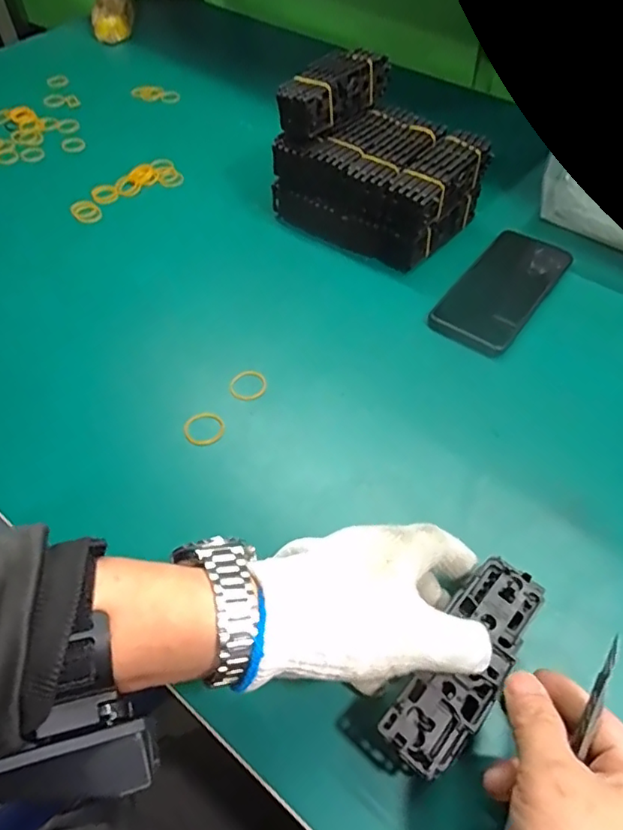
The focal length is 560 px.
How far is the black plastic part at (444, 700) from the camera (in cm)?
31.9
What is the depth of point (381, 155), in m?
0.50
